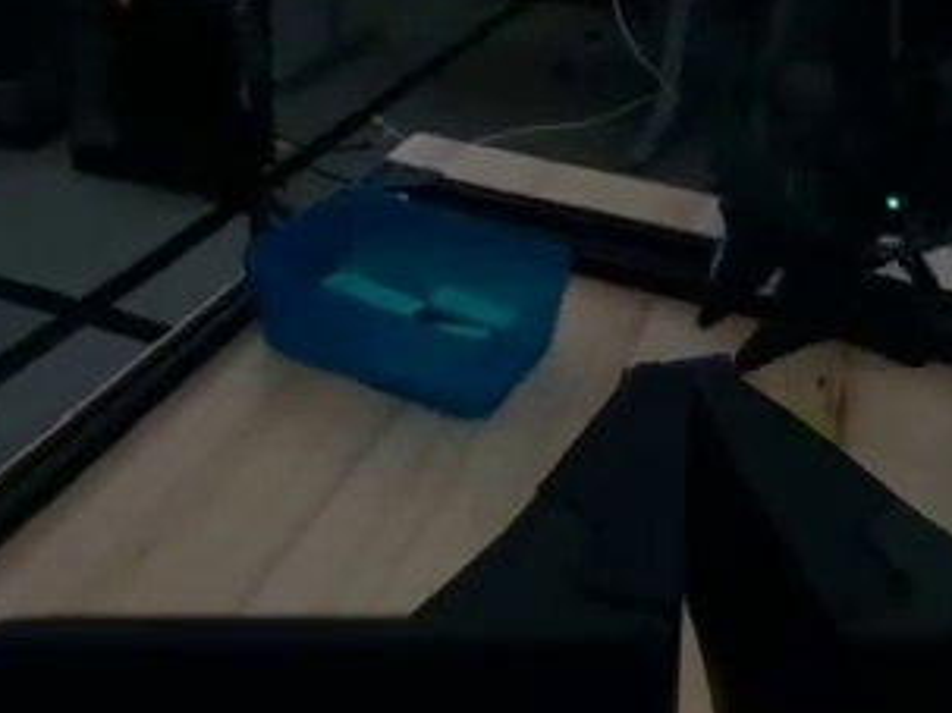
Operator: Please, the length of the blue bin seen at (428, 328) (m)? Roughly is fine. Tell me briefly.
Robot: around 0.20 metres
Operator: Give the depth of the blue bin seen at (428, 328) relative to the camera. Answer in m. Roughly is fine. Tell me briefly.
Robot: 0.60 metres from the camera.
